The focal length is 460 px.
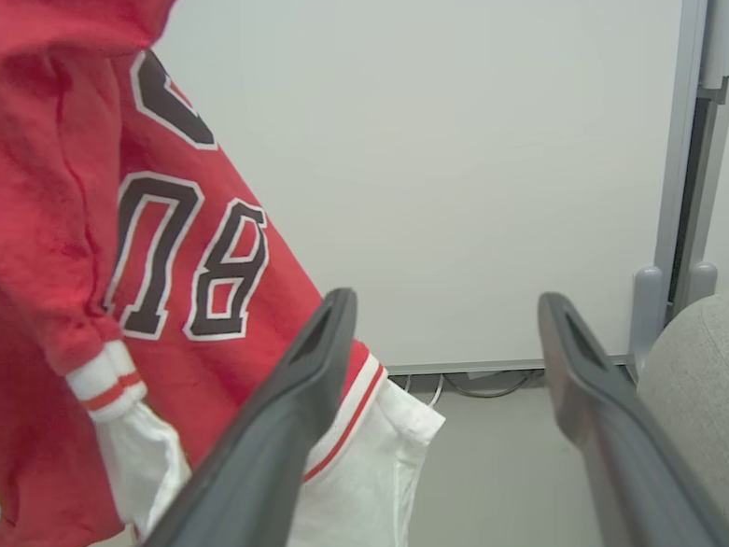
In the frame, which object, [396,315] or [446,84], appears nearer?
[446,84]

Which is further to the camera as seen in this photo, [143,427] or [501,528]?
[501,528]

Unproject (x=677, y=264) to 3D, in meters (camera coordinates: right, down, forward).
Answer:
(0.458, -0.014, 0.602)

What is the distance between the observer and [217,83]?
0.629m

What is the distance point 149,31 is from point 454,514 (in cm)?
63.2

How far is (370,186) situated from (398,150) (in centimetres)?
6.4

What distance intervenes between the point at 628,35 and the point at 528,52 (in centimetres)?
11.9

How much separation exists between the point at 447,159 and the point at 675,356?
1.218ft

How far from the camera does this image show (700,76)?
49.6 cm

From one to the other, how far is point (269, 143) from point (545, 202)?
1.261 ft

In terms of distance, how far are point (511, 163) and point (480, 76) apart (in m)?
0.117

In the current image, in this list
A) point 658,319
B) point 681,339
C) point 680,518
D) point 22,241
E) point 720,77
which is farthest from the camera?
point 658,319

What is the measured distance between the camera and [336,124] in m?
0.617

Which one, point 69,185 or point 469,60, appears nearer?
point 69,185

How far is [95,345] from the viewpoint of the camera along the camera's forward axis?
0.413 ft

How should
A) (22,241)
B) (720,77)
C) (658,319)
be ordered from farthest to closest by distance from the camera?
(658,319), (720,77), (22,241)

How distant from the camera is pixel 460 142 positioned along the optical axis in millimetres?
590

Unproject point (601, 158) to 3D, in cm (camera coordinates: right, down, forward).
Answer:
(30.9, -15.3, 55.6)

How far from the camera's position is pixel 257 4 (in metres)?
0.575

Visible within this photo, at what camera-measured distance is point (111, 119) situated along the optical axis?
0.133 m

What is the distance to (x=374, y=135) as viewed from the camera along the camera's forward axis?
0.612 m

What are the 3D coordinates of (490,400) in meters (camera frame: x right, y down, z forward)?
(0.217, 0.224, 0.768)

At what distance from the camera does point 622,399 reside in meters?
0.067
